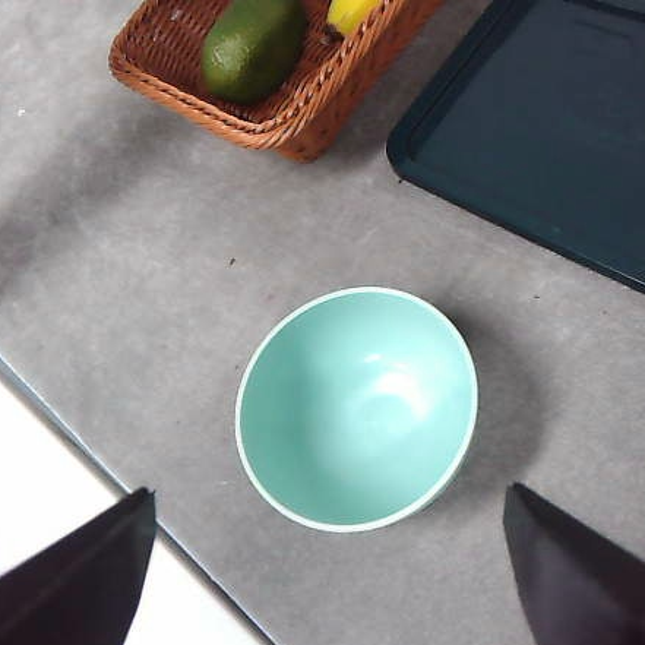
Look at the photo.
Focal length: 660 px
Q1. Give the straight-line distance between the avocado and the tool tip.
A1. 391 mm

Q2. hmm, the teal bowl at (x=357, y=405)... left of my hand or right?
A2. right

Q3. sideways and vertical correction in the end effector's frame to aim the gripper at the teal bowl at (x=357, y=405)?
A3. right 16 mm / down 91 mm

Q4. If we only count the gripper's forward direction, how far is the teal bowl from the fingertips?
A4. 228 mm

